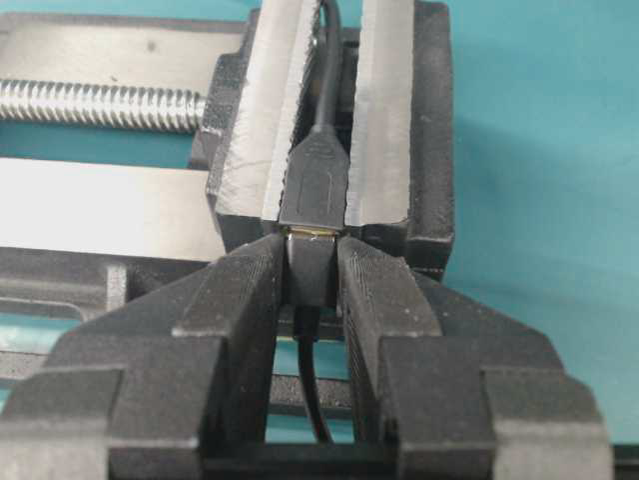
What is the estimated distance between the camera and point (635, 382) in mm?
195

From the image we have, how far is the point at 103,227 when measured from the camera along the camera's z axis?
0.549 ft

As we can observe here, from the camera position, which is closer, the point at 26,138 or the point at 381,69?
the point at 381,69

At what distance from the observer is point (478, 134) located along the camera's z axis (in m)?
0.250

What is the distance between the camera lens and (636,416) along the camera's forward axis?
18.9 cm

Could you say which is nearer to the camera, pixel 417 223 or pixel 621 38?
pixel 417 223

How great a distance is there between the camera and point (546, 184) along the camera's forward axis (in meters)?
0.237

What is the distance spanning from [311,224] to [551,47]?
0.175 metres

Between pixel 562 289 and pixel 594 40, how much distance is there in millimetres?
127

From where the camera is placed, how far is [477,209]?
0.231m

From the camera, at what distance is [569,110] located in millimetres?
257

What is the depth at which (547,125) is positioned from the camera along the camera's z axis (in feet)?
0.830

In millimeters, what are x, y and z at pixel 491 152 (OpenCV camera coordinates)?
(67, -36, 245)

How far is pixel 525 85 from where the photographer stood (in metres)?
0.264

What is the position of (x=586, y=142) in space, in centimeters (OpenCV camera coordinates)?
(10.4, -4.0, 24.8)

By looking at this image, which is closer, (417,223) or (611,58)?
(417,223)

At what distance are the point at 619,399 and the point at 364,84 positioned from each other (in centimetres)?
11.9

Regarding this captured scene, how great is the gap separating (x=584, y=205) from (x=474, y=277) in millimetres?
53

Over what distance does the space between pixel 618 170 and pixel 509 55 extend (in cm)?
6.9

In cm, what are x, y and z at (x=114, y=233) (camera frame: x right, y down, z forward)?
(-5.1, -0.3, 16.6)
